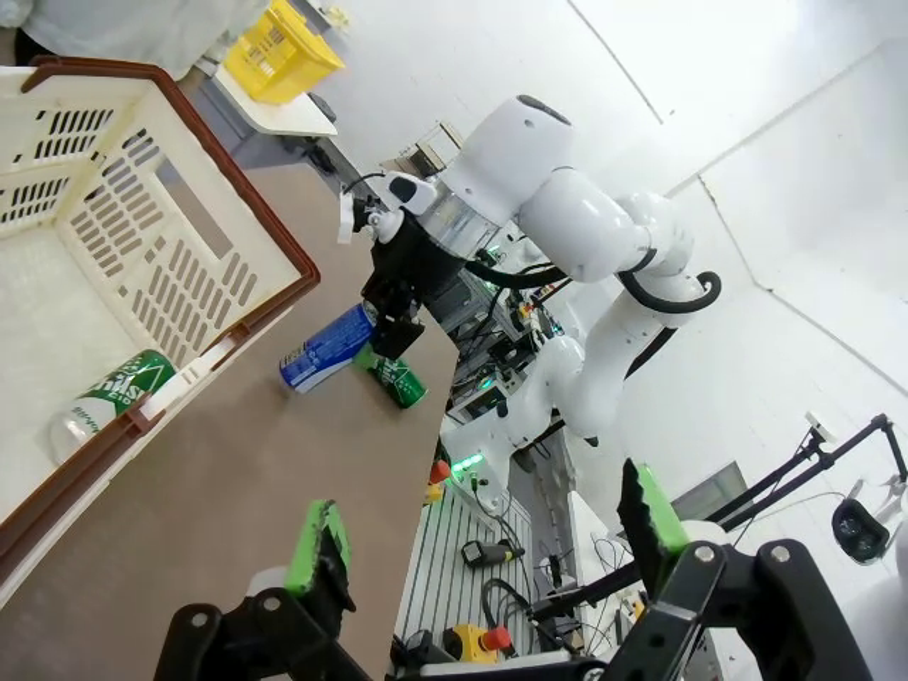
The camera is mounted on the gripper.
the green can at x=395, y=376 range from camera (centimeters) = 83
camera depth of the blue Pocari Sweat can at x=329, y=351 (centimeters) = 58
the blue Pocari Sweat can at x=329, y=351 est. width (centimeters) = 5
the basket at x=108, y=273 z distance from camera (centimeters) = 42
